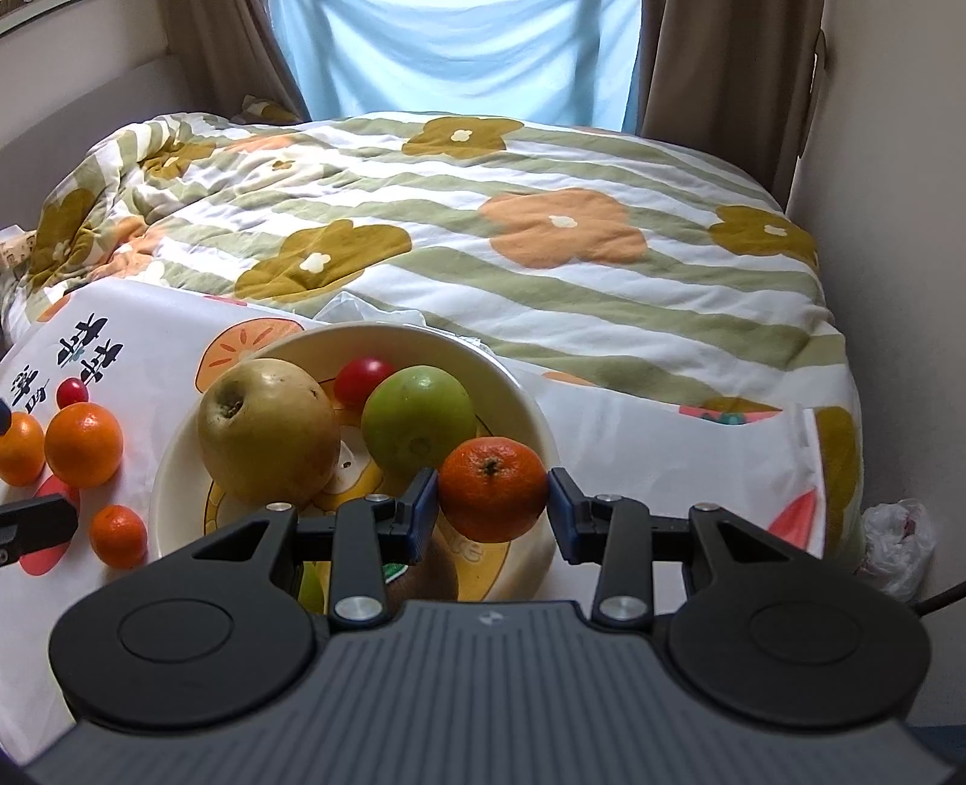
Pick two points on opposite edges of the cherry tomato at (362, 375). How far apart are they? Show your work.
Real span: about 3.1 cm
Edges: (340, 402), (377, 359)
Span in pixels = sqrt((377 - 340)^2 + (402 - 359)^2) = 57 px
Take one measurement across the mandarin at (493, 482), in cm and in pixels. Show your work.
Real span: about 3.3 cm
Edges: (493, 436), (493, 543)
Span in pixels = 543 - 436 = 107 px
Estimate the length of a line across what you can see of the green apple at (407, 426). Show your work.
Real span: about 5.2 cm
Edges: (370, 453), (463, 386)
Span in pixels = sqrt((463 - 370)^2 + (453 - 386)^2) = 115 px
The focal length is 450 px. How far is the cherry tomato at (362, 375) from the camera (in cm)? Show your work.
Distance from the camera = focal length * real span / span in pixels = 450 * 3.1 / 57 = 24.5 cm
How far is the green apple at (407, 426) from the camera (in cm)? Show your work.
Distance from the camera = focal length * real span / span in pixels = 450 * 5.2 / 115 = 20.3 cm
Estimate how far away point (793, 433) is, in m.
0.200
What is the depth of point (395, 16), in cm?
111.6
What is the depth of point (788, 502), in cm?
18.1
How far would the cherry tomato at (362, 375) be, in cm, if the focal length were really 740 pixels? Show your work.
Distance from the camera = focal length * real span / span in pixels = 740 * 3.1 / 57 = 40.2 cm
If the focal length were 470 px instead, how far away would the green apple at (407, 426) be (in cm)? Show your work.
Distance from the camera = focal length * real span / span in pixels = 470 * 5.2 / 115 = 21.3 cm
